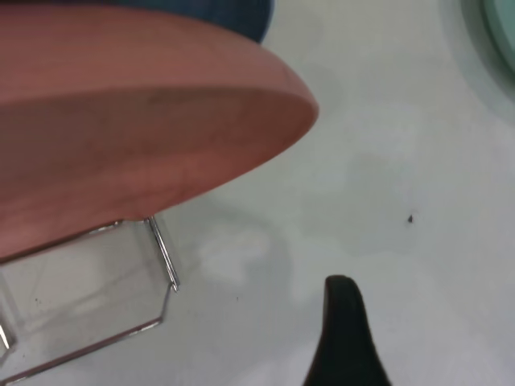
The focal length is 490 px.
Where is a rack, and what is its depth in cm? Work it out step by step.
Pixel: (161, 265)
Edges: (59, 244), (97, 349)
Size in the image = √((97 - 59)² + (349 - 244)²) = 112 px
Physical size ≈ 5.7 cm
Distance from the camera = focal length · physical size / size in the image = 490 · 5.7 / 112 = 24.9 cm
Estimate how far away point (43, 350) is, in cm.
24.9
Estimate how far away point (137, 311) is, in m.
0.26
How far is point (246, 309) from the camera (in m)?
0.28
